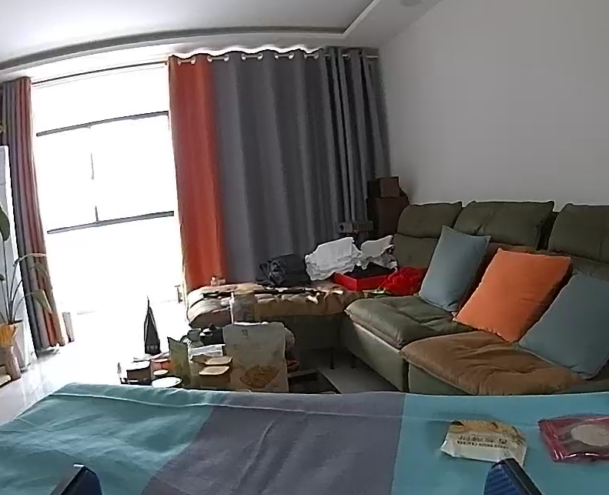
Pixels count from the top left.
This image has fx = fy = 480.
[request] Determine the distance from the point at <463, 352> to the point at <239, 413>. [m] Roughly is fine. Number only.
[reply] 1.3
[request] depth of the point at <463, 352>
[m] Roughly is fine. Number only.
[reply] 1.5
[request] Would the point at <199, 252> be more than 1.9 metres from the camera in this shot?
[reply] Yes
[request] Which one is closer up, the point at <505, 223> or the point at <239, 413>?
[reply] point at <239, 413>
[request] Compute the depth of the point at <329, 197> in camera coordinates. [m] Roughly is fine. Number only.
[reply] 4.0
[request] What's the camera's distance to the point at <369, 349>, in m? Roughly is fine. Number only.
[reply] 2.1
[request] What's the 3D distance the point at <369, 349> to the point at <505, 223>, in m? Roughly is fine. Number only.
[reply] 0.9
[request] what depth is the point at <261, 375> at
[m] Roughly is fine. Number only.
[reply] 1.2
